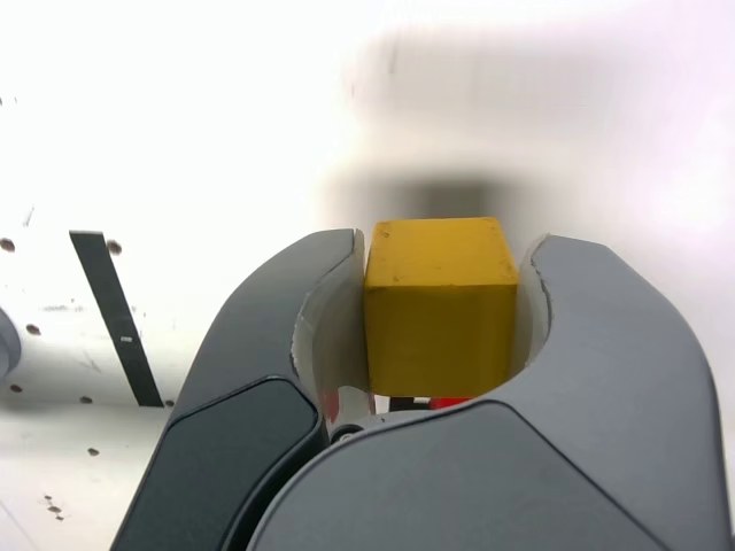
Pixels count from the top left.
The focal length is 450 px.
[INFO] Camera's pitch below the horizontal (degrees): 56 degrees
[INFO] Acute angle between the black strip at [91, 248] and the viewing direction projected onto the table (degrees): 2 degrees
